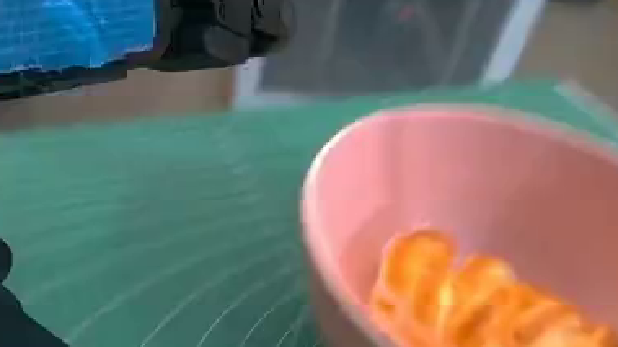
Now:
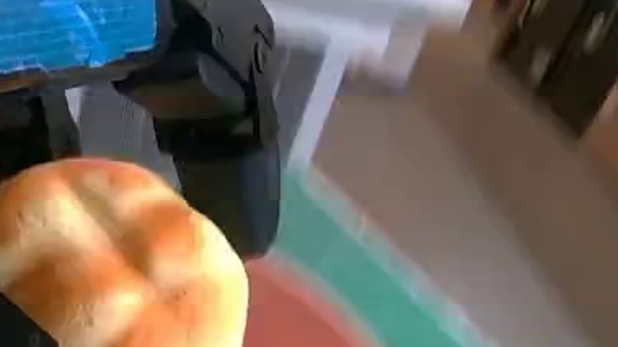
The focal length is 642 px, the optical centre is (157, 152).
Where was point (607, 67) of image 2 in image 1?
out of view
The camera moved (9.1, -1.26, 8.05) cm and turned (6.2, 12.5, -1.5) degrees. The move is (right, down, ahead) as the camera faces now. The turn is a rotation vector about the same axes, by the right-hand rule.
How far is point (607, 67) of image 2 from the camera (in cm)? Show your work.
In image 1: out of view, so can't triangulate
Estimated depth ≈ 222.2 cm
